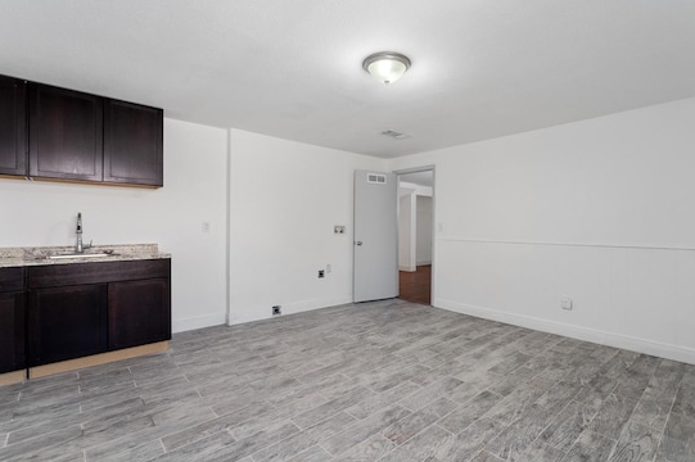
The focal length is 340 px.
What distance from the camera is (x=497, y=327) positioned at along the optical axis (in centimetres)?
418

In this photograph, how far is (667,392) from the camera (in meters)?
2.48

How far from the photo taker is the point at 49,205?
349cm

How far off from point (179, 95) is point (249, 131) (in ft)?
4.18

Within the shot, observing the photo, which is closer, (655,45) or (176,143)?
(655,45)

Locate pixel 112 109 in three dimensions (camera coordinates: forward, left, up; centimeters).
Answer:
(345, 229, 120)

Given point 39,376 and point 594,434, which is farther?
point 39,376

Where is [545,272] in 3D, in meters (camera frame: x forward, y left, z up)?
(4.02, -2.47, -0.51)

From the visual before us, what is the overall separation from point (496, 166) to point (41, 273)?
16.4 ft

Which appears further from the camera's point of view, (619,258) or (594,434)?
(619,258)

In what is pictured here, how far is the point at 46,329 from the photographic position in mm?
3052

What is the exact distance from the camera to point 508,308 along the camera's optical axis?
4.38 meters

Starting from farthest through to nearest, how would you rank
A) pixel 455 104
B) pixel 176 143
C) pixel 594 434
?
pixel 176 143 → pixel 455 104 → pixel 594 434

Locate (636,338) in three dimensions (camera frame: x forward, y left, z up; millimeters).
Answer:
(3286, -2987, -1101)

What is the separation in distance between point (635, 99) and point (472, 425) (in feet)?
10.8

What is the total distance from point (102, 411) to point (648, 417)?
372 centimetres

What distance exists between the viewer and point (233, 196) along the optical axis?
14.8 feet

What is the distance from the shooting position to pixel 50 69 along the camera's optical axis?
9.29ft

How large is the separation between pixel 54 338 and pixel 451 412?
3.29 metres

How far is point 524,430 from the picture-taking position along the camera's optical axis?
2096 millimetres

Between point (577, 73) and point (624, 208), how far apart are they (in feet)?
5.73

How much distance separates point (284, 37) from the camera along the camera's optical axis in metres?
2.17

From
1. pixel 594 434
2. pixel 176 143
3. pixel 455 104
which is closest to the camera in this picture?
pixel 594 434
